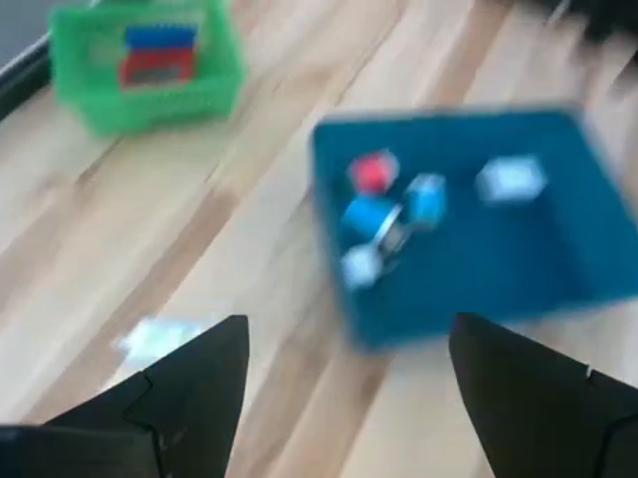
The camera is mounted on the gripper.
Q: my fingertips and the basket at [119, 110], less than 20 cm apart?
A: no
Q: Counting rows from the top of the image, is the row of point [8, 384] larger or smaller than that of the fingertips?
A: larger
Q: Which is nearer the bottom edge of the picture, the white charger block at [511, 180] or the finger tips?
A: the finger tips
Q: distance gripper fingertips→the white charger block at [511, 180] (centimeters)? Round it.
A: 37 cm
